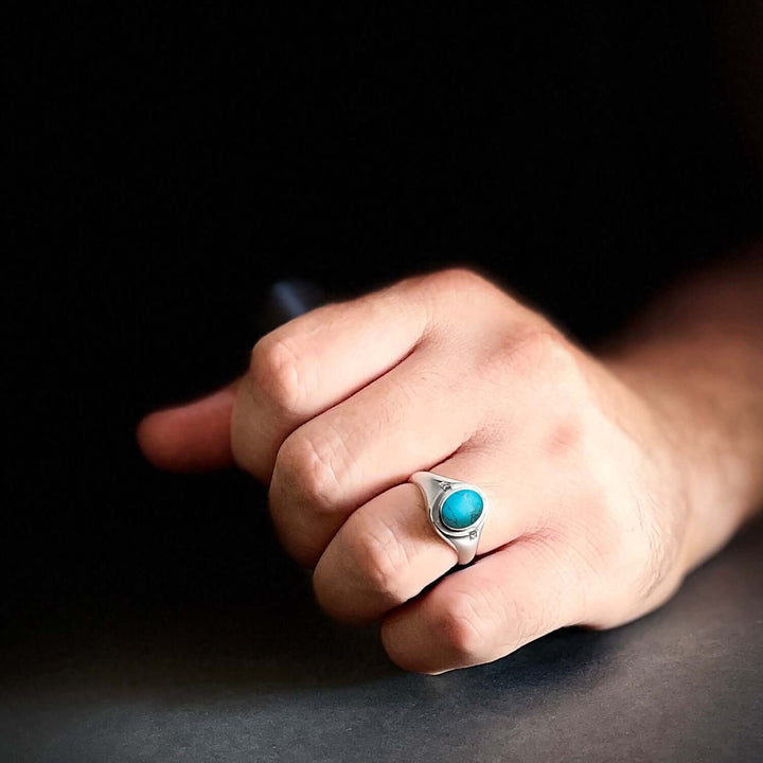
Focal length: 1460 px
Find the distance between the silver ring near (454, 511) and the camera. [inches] roughly 12.9 in
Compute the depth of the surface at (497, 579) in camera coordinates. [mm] roughly 335 mm
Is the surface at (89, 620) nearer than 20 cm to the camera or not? no
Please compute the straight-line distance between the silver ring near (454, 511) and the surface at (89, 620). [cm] roughly 10.3 cm
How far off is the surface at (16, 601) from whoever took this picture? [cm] roughly 37.9 cm
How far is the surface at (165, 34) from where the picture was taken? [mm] roughly 462 mm
